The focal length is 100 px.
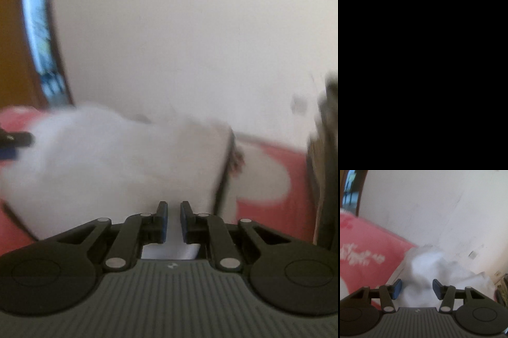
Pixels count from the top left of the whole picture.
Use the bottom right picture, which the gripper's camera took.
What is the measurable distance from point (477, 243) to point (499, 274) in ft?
2.10

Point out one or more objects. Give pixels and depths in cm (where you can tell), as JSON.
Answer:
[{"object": "pink blanket", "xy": [356, 250], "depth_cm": 22.2}, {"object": "white garment", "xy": [429, 268]}]

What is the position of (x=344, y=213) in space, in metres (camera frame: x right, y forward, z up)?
(-0.384, 0.323, 0.206)

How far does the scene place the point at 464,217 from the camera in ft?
2.79

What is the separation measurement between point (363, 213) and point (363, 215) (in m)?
0.04

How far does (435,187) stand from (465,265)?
93.0 centimetres

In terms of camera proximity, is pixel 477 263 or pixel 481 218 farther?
pixel 477 263

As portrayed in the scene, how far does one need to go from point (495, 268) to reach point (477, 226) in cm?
63.0

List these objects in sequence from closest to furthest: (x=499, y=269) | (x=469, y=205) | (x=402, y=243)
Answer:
(x=402, y=243)
(x=469, y=205)
(x=499, y=269)

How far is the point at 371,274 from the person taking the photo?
19.6cm

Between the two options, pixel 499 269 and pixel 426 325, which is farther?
pixel 499 269

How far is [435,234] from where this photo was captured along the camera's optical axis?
1000mm

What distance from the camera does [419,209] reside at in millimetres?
903

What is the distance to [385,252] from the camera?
27.2cm

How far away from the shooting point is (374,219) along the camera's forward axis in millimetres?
1042

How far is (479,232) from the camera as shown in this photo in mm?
876

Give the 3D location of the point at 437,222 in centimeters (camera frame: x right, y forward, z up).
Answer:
(14.1, 93.4, 32.0)

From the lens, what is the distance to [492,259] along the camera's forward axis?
0.97 metres
